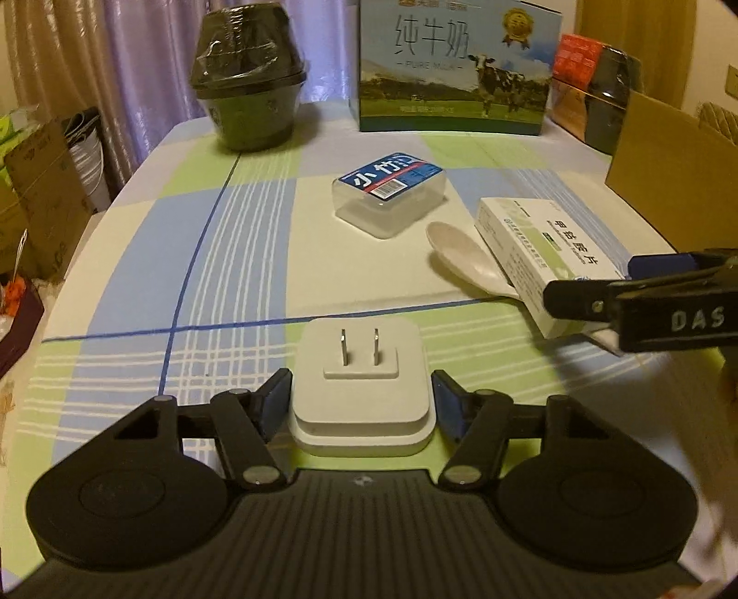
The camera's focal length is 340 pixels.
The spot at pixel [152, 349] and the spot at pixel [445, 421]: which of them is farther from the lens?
spot at pixel [152, 349]
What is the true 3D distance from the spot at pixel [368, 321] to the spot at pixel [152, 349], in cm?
13.3
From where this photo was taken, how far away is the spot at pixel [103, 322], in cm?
19.0
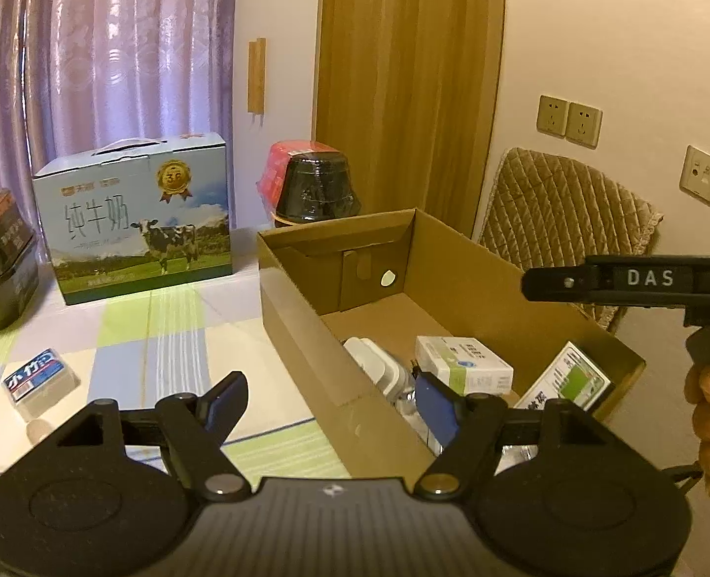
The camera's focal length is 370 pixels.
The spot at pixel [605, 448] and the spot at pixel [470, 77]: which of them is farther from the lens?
spot at pixel [470, 77]
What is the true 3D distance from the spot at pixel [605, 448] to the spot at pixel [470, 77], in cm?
92.5
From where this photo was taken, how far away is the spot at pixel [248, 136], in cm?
108.5
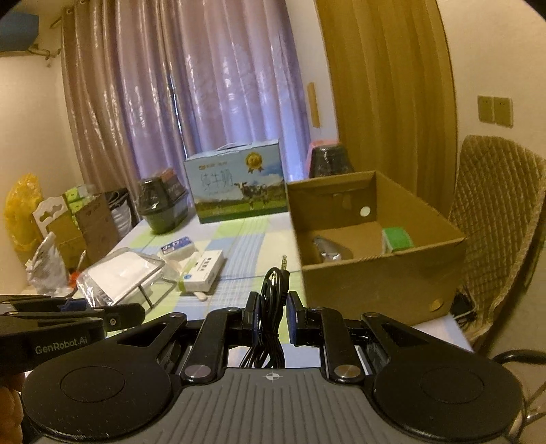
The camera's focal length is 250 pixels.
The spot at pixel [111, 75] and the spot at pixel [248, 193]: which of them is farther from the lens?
spot at pixel [111, 75]
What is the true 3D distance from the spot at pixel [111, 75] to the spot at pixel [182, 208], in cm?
146.0
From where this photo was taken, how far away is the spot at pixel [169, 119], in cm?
150.0
